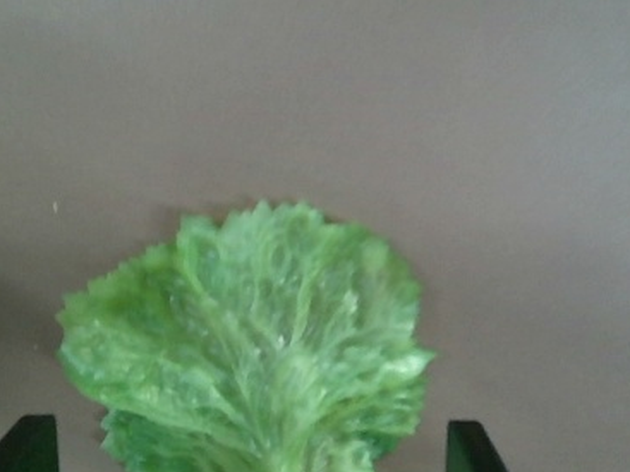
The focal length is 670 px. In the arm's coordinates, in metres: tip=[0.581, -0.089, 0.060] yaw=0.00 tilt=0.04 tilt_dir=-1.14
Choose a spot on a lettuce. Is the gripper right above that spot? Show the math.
Lettuce: pixel (253, 361)
Spot straight below the gripper: (262, 365)
Gap right in the picture ≈ -0.003 m
Gap up in the picture ≈ 0.001 m
Picture right, in the arm's axes = (cos(yaw), sin(yaw)) = (cos(0.00), sin(0.00)) = (1.000, 0.000)
Picture up, in the arm's axes = (-sin(yaw), cos(yaw)) = (0.000, 1.000)
Move = gap right × picture right + gap up × picture up = -0.003 × (1.000, 0.000) + 0.001 × (0.000, 1.000) = (-0.003, 0.001) m
Goal = tip + move = (0.581, -0.089) + (-0.003, 0.001) = (0.578, -0.088) m
Length of the move = √((-0.003)² + 0.001²) = 0.003 m
Lined up (within 0.02 m)? 0.003 < 0.02, so yes
